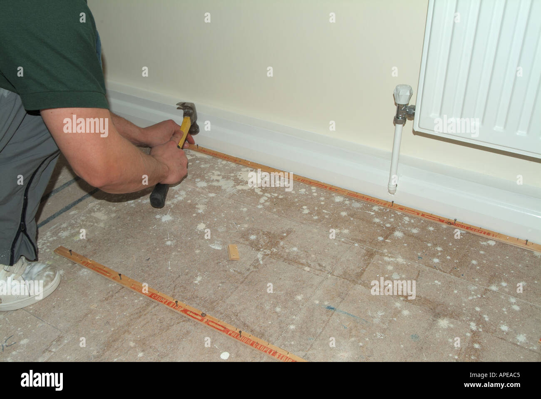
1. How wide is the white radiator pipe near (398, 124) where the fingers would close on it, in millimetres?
15 mm
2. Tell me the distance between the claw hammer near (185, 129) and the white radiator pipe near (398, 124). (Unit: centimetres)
61 cm
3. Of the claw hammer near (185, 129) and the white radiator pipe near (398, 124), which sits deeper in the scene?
the claw hammer
